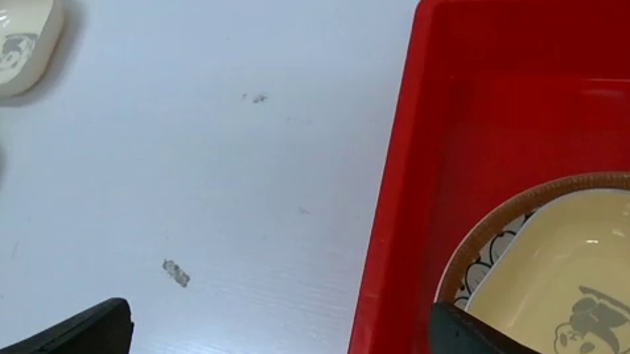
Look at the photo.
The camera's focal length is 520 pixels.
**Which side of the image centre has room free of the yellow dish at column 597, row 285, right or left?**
left

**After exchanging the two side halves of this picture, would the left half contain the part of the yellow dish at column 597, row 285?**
yes

